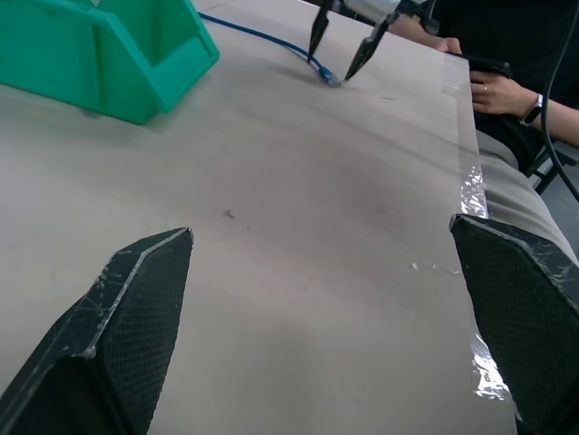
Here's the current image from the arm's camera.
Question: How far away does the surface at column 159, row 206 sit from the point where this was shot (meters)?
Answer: 0.22 m

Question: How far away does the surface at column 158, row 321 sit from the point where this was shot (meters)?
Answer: 0.08 m

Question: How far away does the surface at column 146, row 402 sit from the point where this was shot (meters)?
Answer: 0.07 m

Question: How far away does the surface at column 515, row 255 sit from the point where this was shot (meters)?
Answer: 0.07 m

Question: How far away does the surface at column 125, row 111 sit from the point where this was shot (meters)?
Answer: 0.26 m

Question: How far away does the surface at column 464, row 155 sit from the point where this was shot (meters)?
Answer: 0.36 m

